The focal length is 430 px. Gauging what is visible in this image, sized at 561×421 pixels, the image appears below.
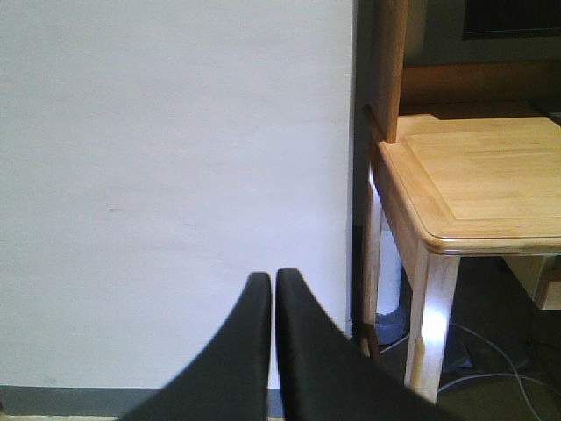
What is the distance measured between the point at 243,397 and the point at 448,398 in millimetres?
1258

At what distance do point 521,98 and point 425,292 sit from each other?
57.6 centimetres

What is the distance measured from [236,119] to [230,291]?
37.7cm

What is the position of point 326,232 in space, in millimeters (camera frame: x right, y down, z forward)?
(106, 78, 844)

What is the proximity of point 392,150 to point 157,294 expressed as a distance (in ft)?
1.871

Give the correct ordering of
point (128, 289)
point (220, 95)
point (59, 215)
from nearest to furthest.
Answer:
point (220, 95) < point (59, 215) < point (128, 289)

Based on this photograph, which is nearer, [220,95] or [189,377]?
[189,377]

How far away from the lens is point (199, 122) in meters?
0.757

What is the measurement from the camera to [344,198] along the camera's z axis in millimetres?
807

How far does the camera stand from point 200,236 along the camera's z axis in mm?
864

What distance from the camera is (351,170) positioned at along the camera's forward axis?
30.68 inches

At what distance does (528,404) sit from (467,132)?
76.8 centimetres

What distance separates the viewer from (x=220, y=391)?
0.066 m

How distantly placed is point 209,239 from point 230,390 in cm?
81.0

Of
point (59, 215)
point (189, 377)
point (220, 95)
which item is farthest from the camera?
point (59, 215)

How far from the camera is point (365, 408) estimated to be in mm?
60

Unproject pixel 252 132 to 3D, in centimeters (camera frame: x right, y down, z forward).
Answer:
(-3.3, -10.6, 76.0)

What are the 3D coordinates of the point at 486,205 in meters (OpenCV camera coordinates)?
(0.271, 0.016, 0.554)

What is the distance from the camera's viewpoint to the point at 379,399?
63mm

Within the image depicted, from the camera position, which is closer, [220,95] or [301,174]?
[220,95]

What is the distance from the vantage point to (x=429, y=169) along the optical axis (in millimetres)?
652

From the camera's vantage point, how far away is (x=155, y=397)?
0.212ft
